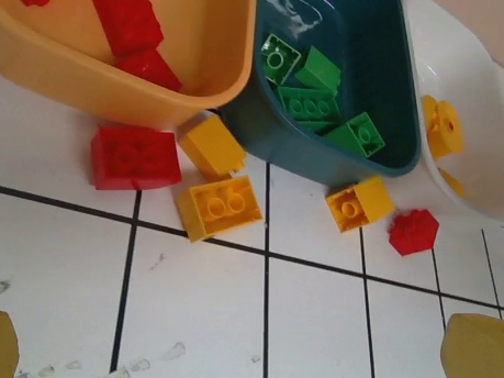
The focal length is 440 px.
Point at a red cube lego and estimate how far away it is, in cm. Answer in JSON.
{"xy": [126, 13], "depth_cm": 28.7}
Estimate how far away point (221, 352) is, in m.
0.263
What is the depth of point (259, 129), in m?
0.293
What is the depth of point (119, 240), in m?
0.253
